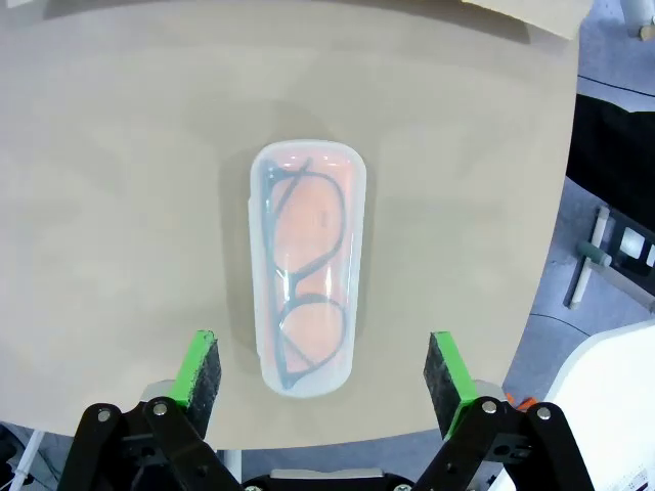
Side to side, the width of the pink pack seen at column 305, row 265 is about 7cm.
The pink pack seen at column 305, row 265 has a depth from the camera of 23cm.
